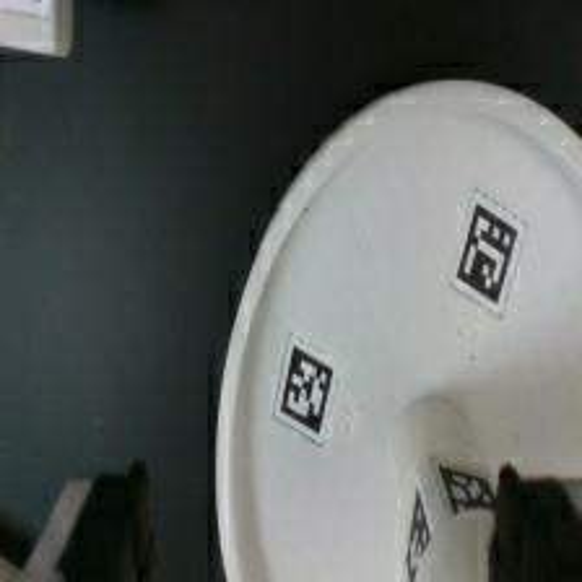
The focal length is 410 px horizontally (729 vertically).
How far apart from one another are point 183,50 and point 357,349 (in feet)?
0.353

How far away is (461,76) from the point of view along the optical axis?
0.177 m

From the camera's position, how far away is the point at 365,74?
17.8 centimetres

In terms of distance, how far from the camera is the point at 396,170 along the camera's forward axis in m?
0.177

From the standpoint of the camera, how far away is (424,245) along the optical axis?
0.182 metres

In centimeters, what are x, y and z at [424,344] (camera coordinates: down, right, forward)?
(1.5, 5.9, 18.8)

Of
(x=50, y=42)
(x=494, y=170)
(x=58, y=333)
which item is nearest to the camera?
(x=50, y=42)

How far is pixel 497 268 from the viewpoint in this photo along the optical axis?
0.182m

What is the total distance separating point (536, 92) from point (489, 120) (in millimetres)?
25

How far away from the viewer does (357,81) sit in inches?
7.05

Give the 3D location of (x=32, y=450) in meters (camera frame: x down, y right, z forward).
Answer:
(0.047, -0.134, 0.210)

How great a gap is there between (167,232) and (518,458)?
0.174 meters

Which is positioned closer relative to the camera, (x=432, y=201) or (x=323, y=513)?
(x=432, y=201)

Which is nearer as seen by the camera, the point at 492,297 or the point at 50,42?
the point at 50,42

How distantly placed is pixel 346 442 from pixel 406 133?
0.085m

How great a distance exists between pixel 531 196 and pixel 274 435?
0.423 ft

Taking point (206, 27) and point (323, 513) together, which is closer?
point (206, 27)

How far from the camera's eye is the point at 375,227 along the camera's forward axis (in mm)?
181

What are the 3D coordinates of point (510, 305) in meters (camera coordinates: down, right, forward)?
(0.005, 0.096, 0.184)

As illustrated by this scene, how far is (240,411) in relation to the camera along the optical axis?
19.3cm

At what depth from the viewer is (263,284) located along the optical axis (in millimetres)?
179

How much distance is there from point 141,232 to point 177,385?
0.148 ft

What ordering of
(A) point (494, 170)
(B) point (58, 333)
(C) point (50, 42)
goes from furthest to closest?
(B) point (58, 333) > (A) point (494, 170) > (C) point (50, 42)
